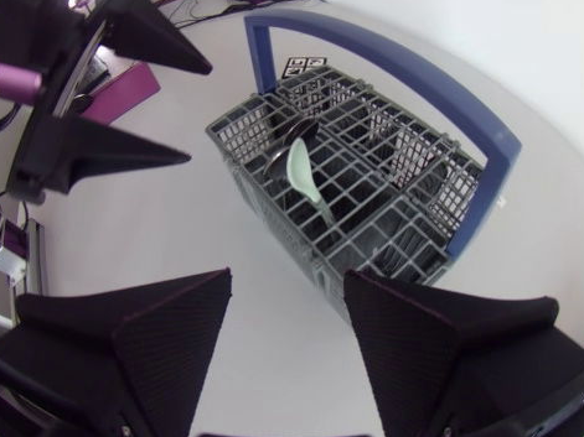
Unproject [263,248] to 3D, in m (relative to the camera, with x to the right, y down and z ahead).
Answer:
(-0.031, 0.033, 0.308)

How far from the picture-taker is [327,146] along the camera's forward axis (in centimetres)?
20.4

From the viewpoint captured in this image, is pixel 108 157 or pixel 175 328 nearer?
pixel 175 328

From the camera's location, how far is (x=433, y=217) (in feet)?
0.55

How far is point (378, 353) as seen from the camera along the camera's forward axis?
7.8 cm

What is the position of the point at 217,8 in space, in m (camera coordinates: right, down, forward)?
(-0.264, -0.737, 0.763)

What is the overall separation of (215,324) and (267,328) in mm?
185

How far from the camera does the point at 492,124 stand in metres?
0.09

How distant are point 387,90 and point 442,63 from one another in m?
0.18

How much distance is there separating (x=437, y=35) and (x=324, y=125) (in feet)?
1.66

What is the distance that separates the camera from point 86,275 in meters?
0.32

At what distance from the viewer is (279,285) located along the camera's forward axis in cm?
28.5

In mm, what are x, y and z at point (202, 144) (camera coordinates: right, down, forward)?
(-135, -112, 402)

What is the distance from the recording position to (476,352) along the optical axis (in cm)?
3.9

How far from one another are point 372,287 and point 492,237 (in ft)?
0.93

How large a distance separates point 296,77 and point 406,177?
0.499 ft

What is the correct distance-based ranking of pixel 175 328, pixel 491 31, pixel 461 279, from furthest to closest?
1. pixel 491 31
2. pixel 461 279
3. pixel 175 328

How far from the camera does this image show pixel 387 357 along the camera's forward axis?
72 mm

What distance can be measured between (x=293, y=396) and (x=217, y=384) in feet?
0.25

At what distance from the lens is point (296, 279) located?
0.937 feet

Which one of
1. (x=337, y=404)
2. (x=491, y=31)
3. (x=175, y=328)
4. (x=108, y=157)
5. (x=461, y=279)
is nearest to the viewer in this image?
(x=175, y=328)

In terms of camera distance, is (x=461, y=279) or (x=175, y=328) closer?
(x=175, y=328)
